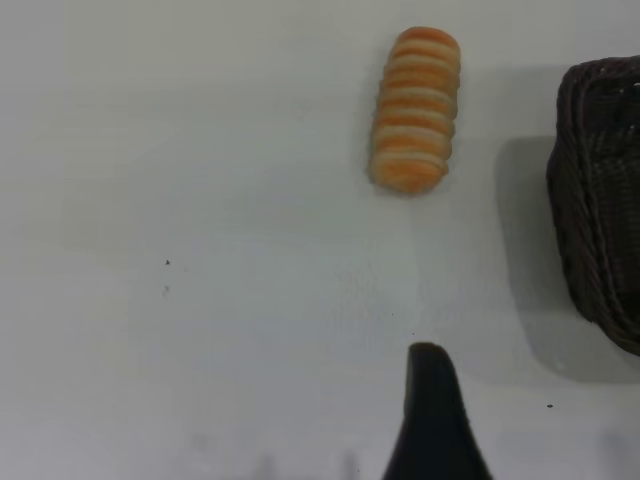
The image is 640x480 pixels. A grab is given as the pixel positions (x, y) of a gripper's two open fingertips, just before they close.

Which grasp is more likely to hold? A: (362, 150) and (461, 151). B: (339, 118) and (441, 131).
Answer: A

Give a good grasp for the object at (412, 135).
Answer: [[363, 111], [465, 127]]

